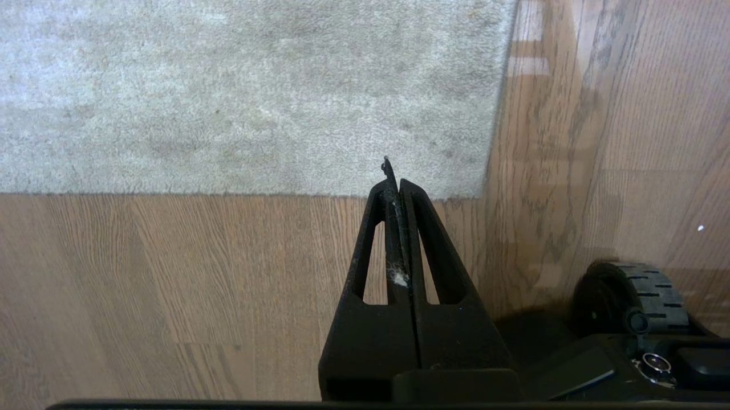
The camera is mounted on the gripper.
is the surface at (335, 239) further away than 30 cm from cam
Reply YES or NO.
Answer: YES.
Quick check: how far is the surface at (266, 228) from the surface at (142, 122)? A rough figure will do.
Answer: approx 21 cm
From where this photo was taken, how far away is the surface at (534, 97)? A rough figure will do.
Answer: Estimated at 44 cm.
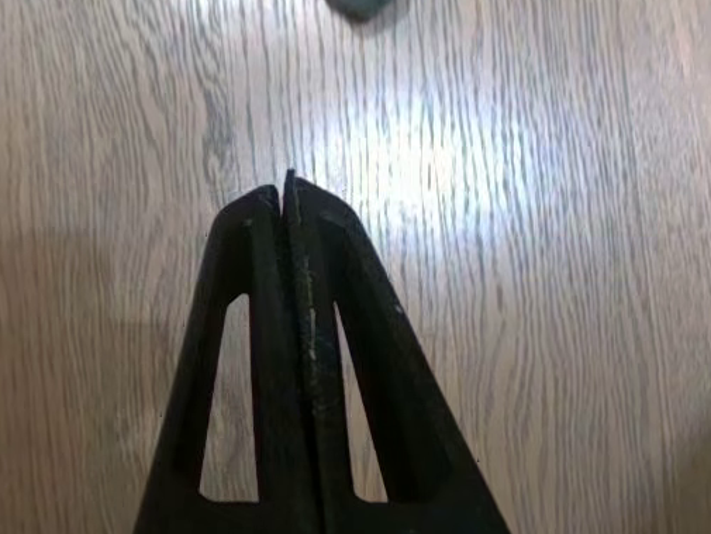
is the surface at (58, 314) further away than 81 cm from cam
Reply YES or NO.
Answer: NO.
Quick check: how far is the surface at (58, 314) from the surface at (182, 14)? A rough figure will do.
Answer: approx 21 cm
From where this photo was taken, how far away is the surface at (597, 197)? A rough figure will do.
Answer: Estimated at 61 cm.
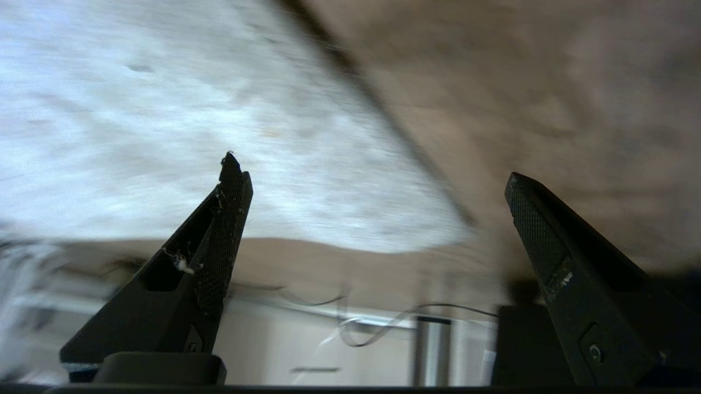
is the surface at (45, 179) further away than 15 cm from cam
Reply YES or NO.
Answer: YES.
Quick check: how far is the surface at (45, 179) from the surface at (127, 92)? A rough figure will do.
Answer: approx 26 cm
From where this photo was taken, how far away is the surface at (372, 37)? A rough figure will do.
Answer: Estimated at 15 cm.
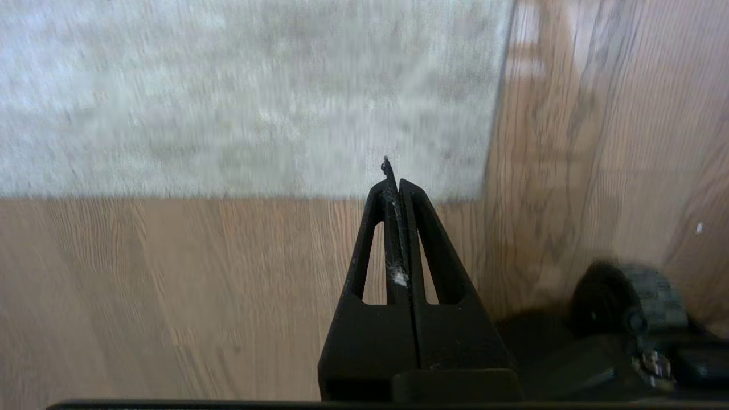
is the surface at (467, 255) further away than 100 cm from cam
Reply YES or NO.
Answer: NO.
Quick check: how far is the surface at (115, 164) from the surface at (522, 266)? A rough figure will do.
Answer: approx 59 cm
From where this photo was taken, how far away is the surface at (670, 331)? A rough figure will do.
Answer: Estimated at 41 cm.
